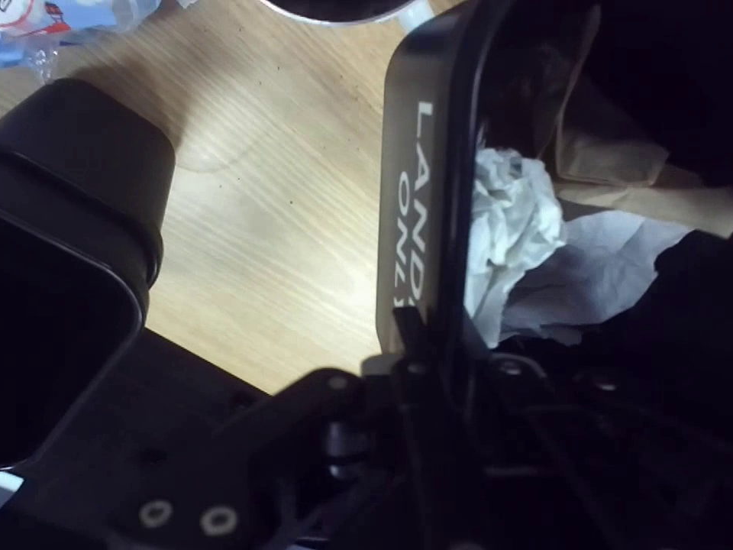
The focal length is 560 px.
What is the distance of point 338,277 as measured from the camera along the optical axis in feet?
1.815

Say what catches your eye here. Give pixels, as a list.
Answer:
- saucepan [340,10]

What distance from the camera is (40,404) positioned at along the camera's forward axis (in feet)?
1.140

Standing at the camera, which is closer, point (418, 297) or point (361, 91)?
point (418, 297)

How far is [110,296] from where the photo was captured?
32.1cm

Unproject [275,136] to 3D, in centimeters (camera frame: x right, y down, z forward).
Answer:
(-7.6, -11.5, 45.9)

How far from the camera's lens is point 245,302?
0.557 metres

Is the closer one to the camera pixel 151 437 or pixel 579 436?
pixel 579 436

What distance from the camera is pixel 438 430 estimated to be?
0.321 ft

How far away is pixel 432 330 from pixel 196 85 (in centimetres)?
35.4

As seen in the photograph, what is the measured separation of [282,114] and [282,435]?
38.7 centimetres

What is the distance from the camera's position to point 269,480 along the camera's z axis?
0.095m

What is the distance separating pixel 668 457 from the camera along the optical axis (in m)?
0.111

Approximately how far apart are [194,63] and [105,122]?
8.7cm

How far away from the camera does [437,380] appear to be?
124mm

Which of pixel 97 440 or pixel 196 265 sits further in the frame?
pixel 97 440

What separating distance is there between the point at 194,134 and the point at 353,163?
135 mm

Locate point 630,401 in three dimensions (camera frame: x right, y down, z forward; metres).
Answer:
(0.054, 0.026, 0.118)
